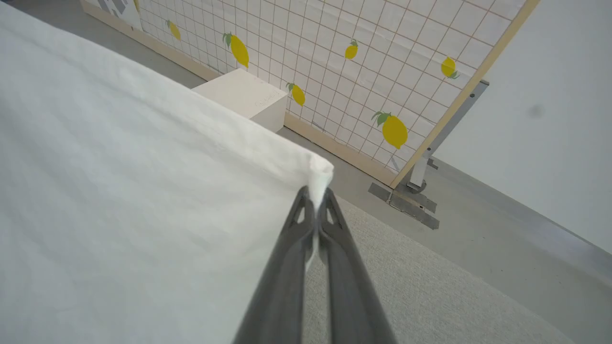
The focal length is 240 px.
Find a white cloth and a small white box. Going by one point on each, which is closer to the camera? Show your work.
White cloth: at (151, 183), depth ≈ 17.7 cm
Small white box: at (236, 90), depth ≈ 79.3 cm
Comparison: 17.7 < 79.3
Closer to the camera: white cloth
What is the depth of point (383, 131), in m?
0.72
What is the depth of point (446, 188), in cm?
90.9
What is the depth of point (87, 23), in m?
1.19
